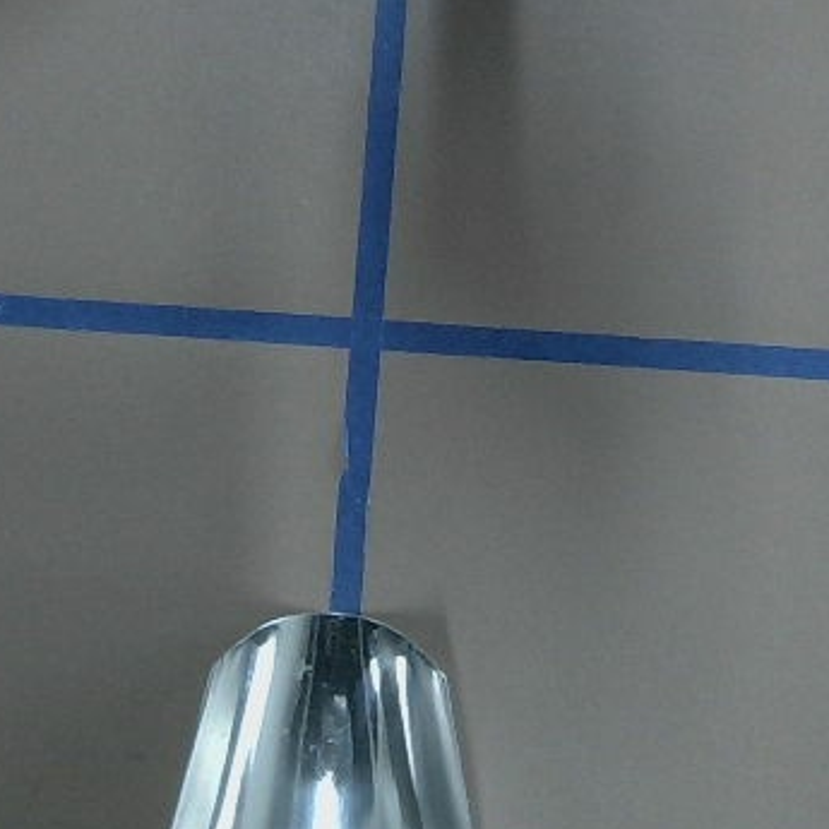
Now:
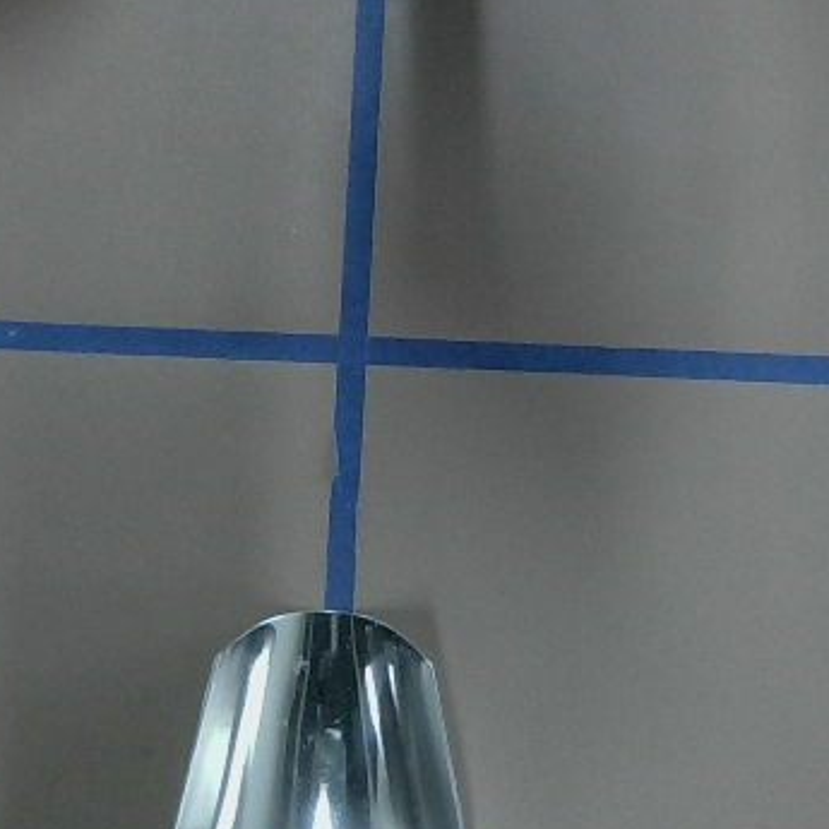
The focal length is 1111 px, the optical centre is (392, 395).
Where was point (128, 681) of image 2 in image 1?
[120, 681]
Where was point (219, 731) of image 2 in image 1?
[217, 738]
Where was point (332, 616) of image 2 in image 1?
[339, 619]
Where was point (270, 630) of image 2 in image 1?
[272, 633]
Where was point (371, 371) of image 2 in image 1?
[386, 357]
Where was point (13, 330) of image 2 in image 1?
[0, 302]
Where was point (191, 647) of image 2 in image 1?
[185, 648]
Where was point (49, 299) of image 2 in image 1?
[39, 270]
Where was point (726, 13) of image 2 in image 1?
out of view
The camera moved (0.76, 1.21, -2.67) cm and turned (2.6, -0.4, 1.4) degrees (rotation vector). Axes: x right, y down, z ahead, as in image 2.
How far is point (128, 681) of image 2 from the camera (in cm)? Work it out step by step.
Match in image 1: (120, 681)
Lens distortion: small
With the camera's turn undone = (120, 681) rotated by (-2.6, 0.4, -1.4) degrees = (132, 741)
Disparity in y = 741 - 681 = 60 px
Pixels from centre = 741 - 395 = 346 px
Depth = (focal length * move down - pixels from centre * move ahead) / disparity = (1111 * 1.21 - 346 * (-2.67)) / 60 = (1344.31 - (-923.82)) / 60 = 2268.13 / 60 = 37.8 cm
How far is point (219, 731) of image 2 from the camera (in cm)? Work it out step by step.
Match in image 1: (217, 738)
Lens distortion: small
With the camera's turn undone = (217, 738) rotated by (-2.6, 0.4, -1.4) degrees = (231, 798)
Disparity in y = 798 - 731 = 67 px
Pixels from centre = 798 - 395 = 403 px
Depth = (focal length * move down - pixels from centre * move ahead) / disparity = (1111 * 1.21 - 403 * (-2.67)) / 67 = (1344.31 - (-1076.01)) / 67 = 2420.32 / 67 = 36.1 cm
